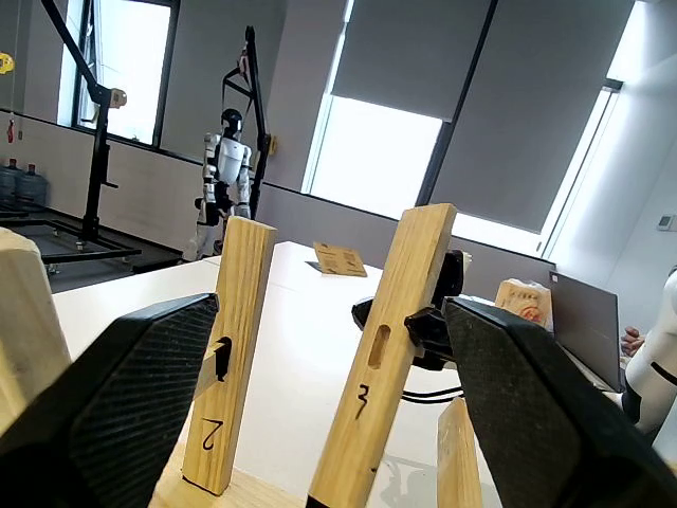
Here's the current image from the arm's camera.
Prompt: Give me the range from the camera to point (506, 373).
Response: 66mm.

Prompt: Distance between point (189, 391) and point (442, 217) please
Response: 188mm.

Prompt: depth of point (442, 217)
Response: 219mm.

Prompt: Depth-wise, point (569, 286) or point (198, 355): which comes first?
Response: Point (198, 355).

